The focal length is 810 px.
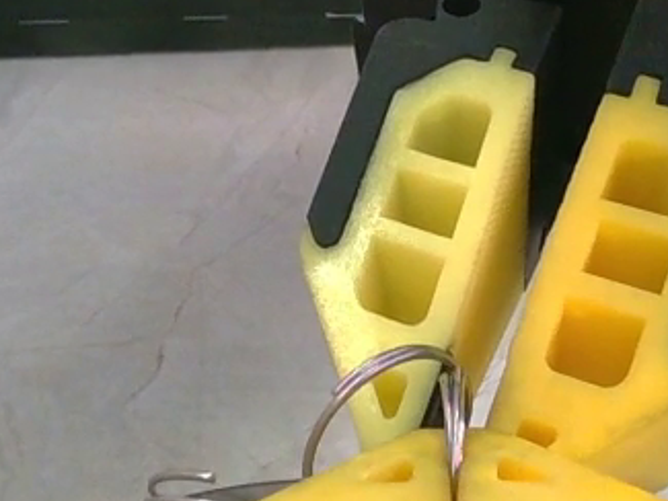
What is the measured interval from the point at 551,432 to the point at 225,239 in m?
0.259

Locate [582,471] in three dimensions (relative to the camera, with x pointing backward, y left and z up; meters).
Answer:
(-0.079, -0.025, -0.022)

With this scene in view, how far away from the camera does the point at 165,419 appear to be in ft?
0.912

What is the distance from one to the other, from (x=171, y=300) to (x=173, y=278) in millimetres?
13

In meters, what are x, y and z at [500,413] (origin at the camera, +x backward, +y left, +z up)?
(-0.101, -0.021, -0.020)

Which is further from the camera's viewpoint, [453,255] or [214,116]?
[214,116]

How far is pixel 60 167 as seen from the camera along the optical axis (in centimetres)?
37.0

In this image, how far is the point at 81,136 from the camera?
0.388 m

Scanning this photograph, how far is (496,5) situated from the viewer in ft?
0.401

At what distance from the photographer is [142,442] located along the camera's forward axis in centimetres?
27.1

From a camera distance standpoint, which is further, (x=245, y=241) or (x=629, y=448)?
(x=245, y=241)

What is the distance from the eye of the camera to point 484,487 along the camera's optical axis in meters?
0.077

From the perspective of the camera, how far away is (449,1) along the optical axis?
0.125 m

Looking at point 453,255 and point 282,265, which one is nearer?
point 453,255

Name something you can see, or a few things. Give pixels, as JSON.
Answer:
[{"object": "keyring", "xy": [387, 360]}]

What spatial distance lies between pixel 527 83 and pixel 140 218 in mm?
261

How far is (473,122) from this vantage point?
11.6 cm

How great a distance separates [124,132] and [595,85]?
298 mm
